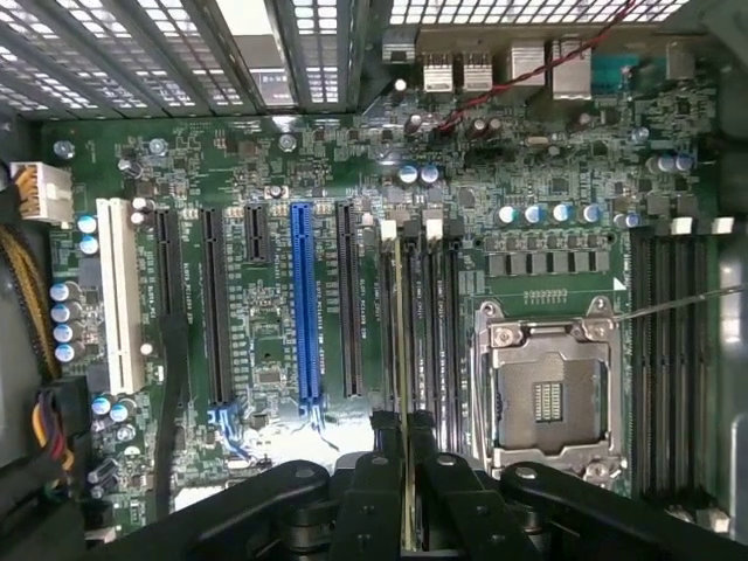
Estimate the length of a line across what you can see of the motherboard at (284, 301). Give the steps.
Real size ≈ 27.7 cm
Edge pixels: (58, 320), (646, 273)
Size in pixels = √((646 - 58)² + (320 - 273)²) = 590 px
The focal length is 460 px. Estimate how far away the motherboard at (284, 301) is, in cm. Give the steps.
Depth = focal length · real size / size in pixels = 460 · 27.7 / 590 = 21.6 cm
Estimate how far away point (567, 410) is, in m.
0.227
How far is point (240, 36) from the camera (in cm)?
14.0
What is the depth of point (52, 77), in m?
0.164
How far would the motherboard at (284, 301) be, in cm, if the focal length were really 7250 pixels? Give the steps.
Depth = focal length · real size / size in pixels = 7250 · 27.7 / 590 = 340.4 cm
